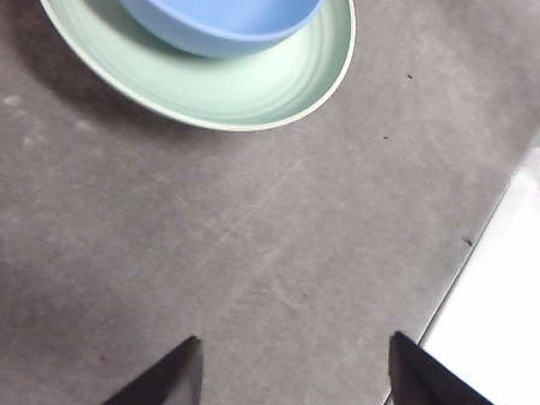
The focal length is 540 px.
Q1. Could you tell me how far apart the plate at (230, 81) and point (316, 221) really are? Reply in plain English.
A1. Between the plate at (230, 81) and point (316, 221), the distance is 4.8 in.

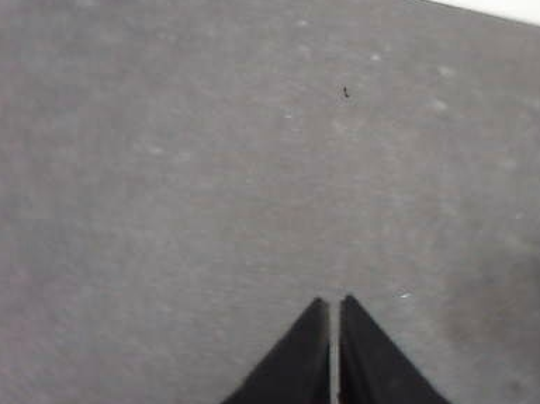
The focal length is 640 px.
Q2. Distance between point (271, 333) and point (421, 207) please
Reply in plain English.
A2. The vector from point (271, 333) to point (421, 207) has a length of 5.3 in.

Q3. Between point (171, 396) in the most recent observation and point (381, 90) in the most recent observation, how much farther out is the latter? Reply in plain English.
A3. The difference in camera distance, point (381, 90) in the most recent observation minus point (171, 396) in the most recent observation, is 9.3 in.

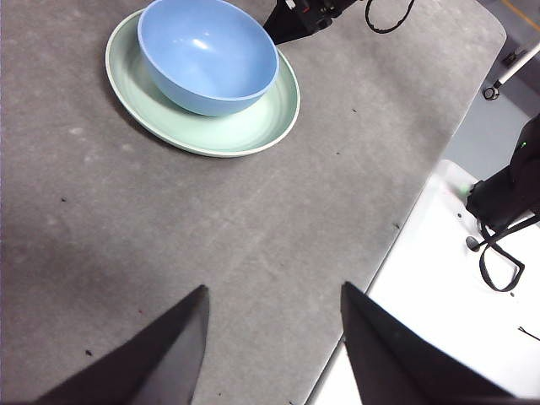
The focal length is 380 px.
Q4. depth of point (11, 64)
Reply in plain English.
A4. The distance from the camera to point (11, 64) comes out to 13.7 in.

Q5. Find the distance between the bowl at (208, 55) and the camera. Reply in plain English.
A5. The camera sees the bowl at (208, 55) at a depth of 16.9 in.

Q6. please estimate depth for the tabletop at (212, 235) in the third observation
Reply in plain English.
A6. The distance between the lens and the tabletop at (212, 235) in the third observation is 13.6 in.

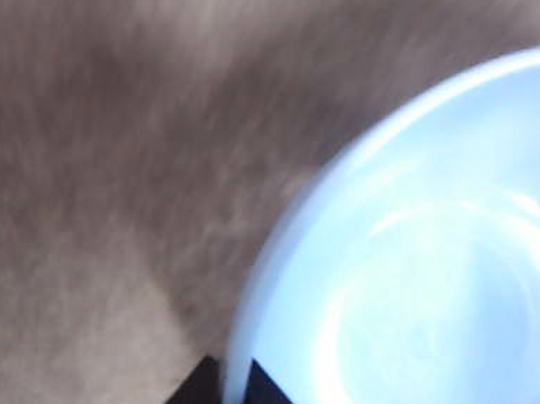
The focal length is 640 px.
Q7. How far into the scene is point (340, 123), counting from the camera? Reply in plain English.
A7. Point (340, 123) appears at a camera distance of 7.0 in.

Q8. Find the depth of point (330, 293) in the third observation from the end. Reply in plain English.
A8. From the look of it, point (330, 293) in the third observation from the end is 11.7 in from the camera.

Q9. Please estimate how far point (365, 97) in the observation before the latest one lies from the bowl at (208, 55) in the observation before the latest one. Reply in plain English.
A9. From point (365, 97) in the observation before the latest one to the bowl at (208, 55) in the observation before the latest one it is 8.5 in.

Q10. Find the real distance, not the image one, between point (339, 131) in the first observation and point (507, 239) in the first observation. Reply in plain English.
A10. Measured point to point, point (339, 131) in the first observation and point (507, 239) in the first observation are 6.5 in apart.

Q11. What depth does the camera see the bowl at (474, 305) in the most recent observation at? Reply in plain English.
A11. The estimated depth of the bowl at (474, 305) in the most recent observation from the camera is 6.5 in.

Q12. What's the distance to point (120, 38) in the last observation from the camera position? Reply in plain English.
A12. The depth of point (120, 38) in the last observation is 6.4 in.

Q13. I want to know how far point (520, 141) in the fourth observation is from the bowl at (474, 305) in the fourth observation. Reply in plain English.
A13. Straight-line distance, point (520, 141) in the fourth observation to the bowl at (474, 305) in the fourth observation: 1.7 in.

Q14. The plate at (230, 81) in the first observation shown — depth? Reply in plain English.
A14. Along the camera's viewing axis, the plate at (230, 81) in the first observation shown is 16.1 in out.

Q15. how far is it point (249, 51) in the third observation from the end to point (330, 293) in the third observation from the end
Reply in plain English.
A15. The direct distance between point (249, 51) in the third observation from the end and point (330, 293) in the third observation from the end works out to 10.1 in.

